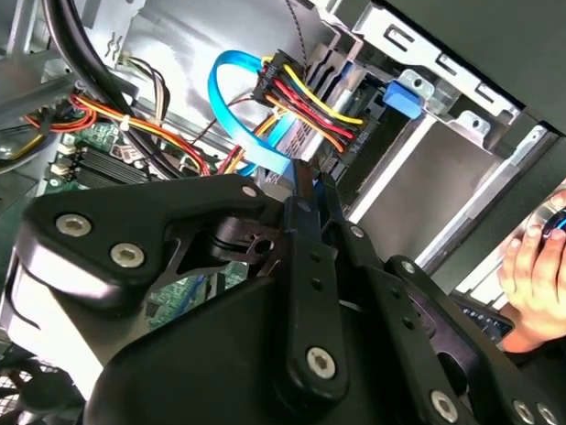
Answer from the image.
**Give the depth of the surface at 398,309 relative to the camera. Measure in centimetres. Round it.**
The surface at 398,309 sits about 9 cm away.

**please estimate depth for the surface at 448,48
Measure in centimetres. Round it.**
Roughly 14 cm from the viewpoint.

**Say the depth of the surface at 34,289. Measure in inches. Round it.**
Maybe 3 in.

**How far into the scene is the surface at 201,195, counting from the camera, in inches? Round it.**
It's about 4 in away.

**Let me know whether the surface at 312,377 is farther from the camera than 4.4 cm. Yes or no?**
Yes

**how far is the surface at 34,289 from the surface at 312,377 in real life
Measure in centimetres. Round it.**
~5 cm

